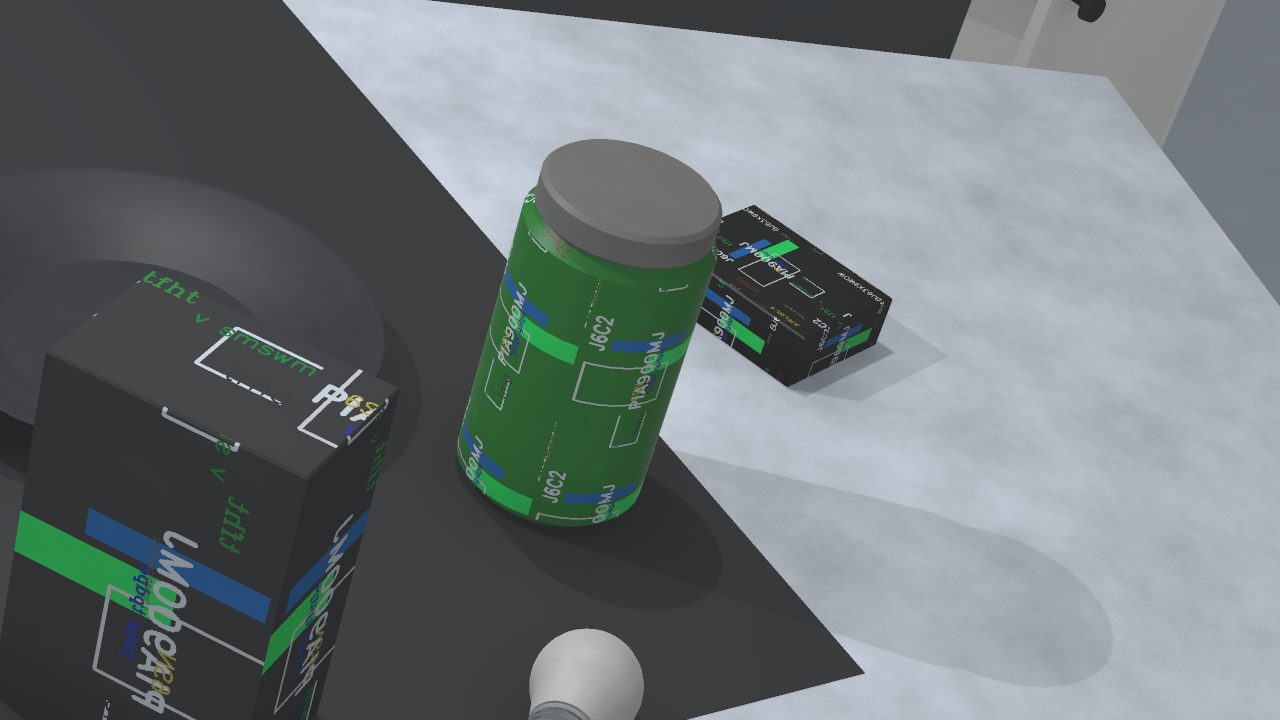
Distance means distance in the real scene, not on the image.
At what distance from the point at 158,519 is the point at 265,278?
309 mm

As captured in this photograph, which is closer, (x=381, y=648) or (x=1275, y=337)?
(x=381, y=648)

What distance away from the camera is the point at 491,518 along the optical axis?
1.023 m

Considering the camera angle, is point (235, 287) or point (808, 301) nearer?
point (235, 287)

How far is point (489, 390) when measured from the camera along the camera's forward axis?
1009mm

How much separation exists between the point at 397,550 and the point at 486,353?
8.7 centimetres

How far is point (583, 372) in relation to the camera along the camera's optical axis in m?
0.979

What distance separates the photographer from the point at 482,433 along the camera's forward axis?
3.338 feet

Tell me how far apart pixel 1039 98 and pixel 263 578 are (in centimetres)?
79.7

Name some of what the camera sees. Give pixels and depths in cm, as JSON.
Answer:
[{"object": "jar", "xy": [589, 332], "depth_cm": 96.9}]

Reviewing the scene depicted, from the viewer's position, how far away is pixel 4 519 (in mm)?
946

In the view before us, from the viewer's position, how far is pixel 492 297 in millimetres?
1155

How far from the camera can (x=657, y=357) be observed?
98.5 cm

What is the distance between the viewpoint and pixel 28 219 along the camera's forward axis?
108.4 cm

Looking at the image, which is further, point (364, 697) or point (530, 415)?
point (530, 415)

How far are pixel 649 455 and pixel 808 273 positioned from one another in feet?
0.635

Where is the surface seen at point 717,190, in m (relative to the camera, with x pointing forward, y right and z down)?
(1.291, 0.040, -0.087)

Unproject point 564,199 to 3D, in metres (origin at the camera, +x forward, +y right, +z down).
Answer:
(0.956, -0.029, -0.061)
